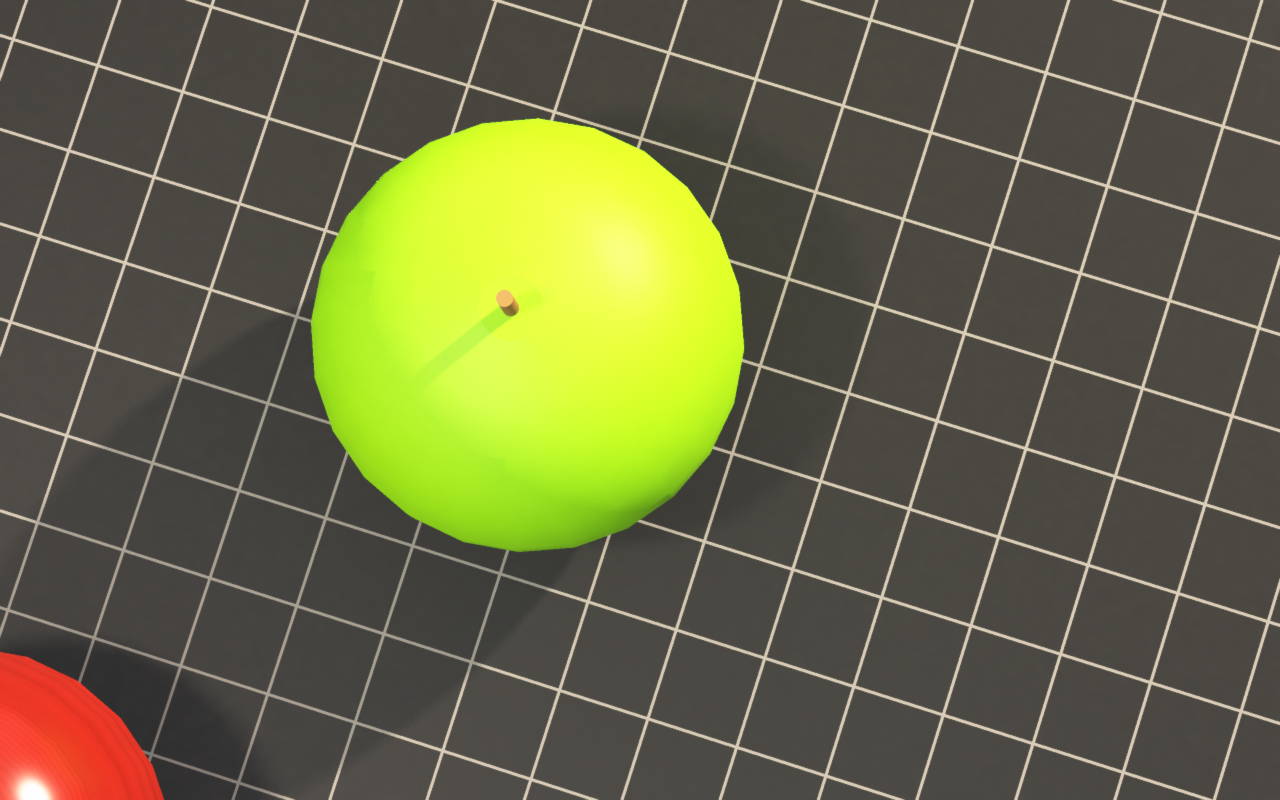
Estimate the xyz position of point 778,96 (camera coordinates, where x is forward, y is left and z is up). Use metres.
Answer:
(0.569, -0.023, 0.050)

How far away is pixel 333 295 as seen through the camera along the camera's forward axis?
521 mm

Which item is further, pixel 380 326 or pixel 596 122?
pixel 596 122

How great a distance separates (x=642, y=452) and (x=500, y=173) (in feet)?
0.152

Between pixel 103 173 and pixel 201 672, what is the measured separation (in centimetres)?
8.4

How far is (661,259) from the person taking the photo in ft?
1.682

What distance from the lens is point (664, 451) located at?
51.7 centimetres

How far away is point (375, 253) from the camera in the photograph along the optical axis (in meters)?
0.515

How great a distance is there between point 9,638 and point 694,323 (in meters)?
0.132

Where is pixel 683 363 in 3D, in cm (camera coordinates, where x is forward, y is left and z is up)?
(51.3, -0.6, 0.5)

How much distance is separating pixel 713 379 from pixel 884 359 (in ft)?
0.171

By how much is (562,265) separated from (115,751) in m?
0.100

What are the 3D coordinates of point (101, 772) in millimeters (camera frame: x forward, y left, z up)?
(515, 80, -55)

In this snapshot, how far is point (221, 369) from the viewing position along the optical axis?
22.39 inches

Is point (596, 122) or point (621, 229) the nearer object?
point (621, 229)

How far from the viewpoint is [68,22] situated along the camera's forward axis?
57.6cm

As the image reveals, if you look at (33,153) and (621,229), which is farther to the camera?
(33,153)

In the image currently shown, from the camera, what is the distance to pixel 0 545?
56.7 centimetres

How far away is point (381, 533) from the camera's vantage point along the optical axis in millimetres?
564

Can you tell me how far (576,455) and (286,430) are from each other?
7.5cm

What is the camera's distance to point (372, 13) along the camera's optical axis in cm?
57.4
